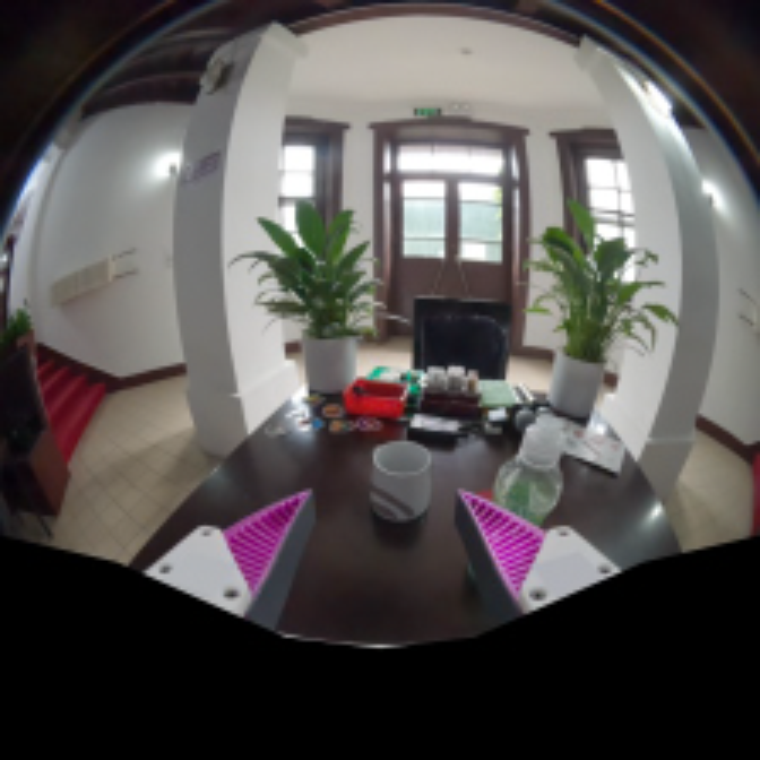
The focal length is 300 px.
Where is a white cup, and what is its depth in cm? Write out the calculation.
Location: (402, 483)
Edges: (371, 481), (429, 481)
Span in the image = 429 - 371 = 58 px
Real span ≈ 8.1 cm
Distance = focal length * real span / span in the image = 300 * 8.1 / 58 = 41.9 cm
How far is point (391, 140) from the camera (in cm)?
296.5
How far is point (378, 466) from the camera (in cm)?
39.5
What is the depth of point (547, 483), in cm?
21.7
